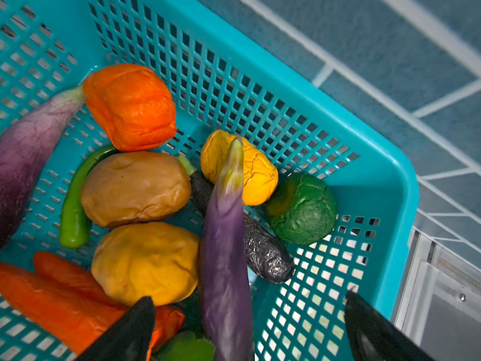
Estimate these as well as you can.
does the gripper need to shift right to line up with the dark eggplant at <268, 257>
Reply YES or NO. YES
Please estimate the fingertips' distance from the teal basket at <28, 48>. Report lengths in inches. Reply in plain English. Distance from the fingertips to the teal basket: 10.1 in.
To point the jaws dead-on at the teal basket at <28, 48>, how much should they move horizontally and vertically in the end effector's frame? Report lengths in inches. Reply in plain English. The in-plane displacement from the gripper axis to the teal basket at <28, 48> amounts to 7.2 in left and 4.3 in up.
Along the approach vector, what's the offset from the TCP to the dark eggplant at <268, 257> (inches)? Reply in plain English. Counting only the direction the gripper points, the dark eggplant at <268, 257> is ahead of the jaw tips by 3.1 in.
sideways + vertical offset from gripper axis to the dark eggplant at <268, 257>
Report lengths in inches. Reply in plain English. In the end effector's frame, pointing the fingers straight at the dark eggplant at <268, 257> calls for a shift of 0.9 in right and 2.0 in down.
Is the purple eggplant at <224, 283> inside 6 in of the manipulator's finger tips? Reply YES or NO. YES
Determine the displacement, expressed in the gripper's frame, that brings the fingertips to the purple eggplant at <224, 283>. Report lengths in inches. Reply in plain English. Measured from the fingertips in the tool frame, the purple eggplant at <224, 283> lies 0.6 in left, 1.8 in down and 1.9 in forward.
